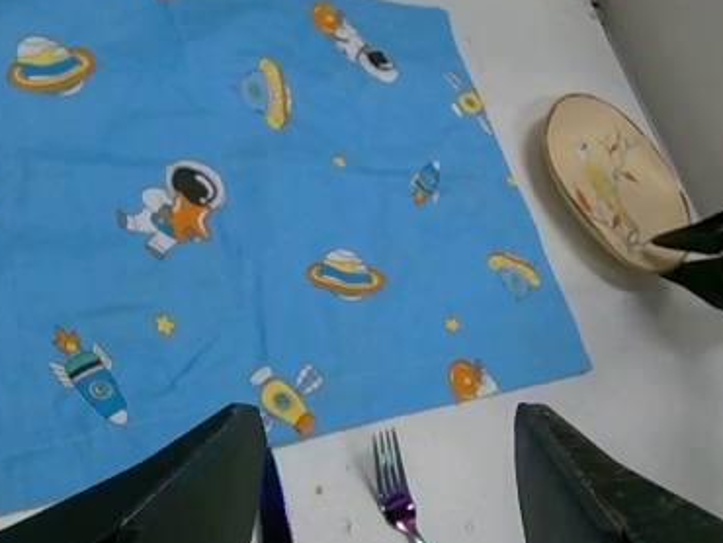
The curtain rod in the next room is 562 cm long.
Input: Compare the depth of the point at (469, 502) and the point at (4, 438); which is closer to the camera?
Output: Between the point at (4, 438) and the point at (469, 502), the nearer to the camera turns out to be the point at (4, 438).
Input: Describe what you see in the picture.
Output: A blue cloth printed with astronauts, rockets and planets lies on a white surface, with a shiny fork near the bottom and a tan oval plate with a bird design held by a dark gripper on the right.
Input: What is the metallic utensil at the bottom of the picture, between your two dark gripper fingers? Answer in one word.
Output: Fork
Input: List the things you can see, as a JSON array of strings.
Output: ["blue space-themed cloth", "fork", "oval plate with a bird design", "white surface", "dark gripper fingers"]
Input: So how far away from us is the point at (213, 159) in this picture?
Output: The scene depth at the point at (213, 159) is 49.6 centimetres.
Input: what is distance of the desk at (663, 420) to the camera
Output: The z-distance from the camera to the desk at (663, 420) is 63.4 centimetres.
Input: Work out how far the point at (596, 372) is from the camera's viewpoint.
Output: Seen from the camera, the point at (596, 372) lies at a depth of 61.3 centimetres.
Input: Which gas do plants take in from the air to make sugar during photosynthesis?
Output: Plants take in carbon dioxide to make sugar during photosynthesis.
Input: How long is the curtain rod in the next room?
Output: The curtain rod in the next room is 562 cm long.
